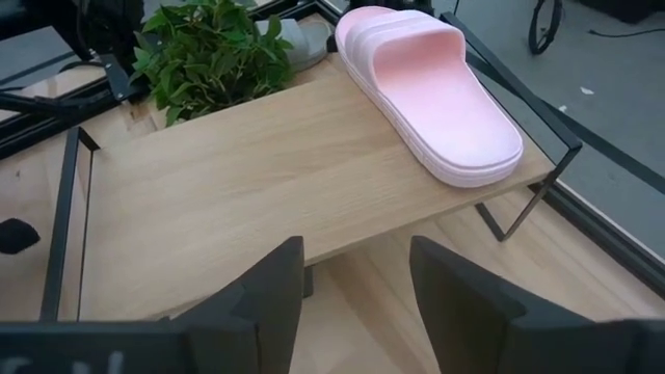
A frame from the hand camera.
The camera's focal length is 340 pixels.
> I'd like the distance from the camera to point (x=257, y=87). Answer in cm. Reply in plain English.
From the lens, point (x=257, y=87) is about 47.2 centimeters away.
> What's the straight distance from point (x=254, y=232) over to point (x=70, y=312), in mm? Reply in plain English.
As the crow flies, point (x=254, y=232) to point (x=70, y=312) is 150 millimeters.
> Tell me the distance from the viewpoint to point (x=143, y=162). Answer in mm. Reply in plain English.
The camera is separated from point (x=143, y=162) by 342 millimeters.
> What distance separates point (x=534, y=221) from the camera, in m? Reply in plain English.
Looking through the camera, point (x=534, y=221) is about 0.404 meters away.
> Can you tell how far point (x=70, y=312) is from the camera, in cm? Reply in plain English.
Measured from the camera, point (x=70, y=312) is 25.6 centimeters away.
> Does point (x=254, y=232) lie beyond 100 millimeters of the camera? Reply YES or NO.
YES.
